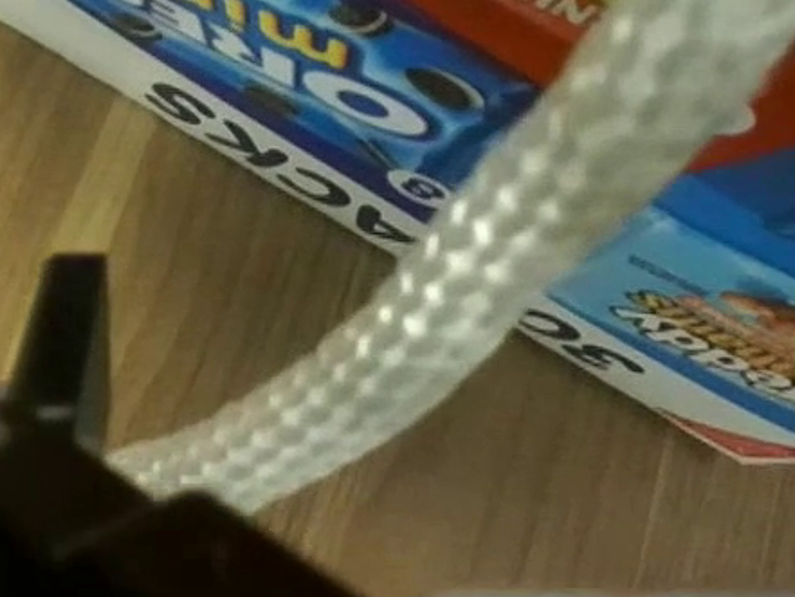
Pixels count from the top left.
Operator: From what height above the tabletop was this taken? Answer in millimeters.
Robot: 284
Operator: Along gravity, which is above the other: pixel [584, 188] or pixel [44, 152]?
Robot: pixel [584, 188]
